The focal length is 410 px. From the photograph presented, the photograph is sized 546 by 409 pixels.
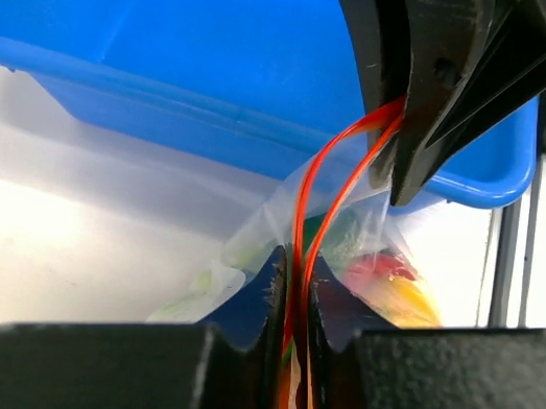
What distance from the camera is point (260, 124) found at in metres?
0.251

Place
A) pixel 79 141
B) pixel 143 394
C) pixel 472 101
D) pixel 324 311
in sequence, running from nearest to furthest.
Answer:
pixel 143 394 < pixel 324 311 < pixel 472 101 < pixel 79 141

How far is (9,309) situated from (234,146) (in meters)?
0.205

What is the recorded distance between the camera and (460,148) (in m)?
0.152

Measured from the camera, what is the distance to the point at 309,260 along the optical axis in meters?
0.129

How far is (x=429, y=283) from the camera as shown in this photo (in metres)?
0.350

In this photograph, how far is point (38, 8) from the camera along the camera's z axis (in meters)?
0.312

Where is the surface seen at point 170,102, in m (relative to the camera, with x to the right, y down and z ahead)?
(-0.062, -0.063, 0.250)

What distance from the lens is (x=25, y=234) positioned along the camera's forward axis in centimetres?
32.9

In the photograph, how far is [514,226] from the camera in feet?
1.263

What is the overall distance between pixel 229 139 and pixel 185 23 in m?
0.190

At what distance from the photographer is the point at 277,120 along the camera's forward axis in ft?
0.829

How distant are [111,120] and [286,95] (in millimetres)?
165

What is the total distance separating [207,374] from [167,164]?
0.346 m

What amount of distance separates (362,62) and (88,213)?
0.286 meters

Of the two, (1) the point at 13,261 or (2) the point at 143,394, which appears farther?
(1) the point at 13,261

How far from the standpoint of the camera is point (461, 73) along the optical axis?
10.1cm

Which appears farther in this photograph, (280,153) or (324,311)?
(280,153)

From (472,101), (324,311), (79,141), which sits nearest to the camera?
(324,311)

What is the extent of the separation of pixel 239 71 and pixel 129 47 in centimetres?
11.0

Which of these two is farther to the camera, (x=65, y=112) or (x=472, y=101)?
(x=65, y=112)

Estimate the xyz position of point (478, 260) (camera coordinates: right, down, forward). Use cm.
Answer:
(19.4, 5.2, 36.9)

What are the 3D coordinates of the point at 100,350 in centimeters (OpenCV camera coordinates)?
(-1.4, 1.2, 3.4)
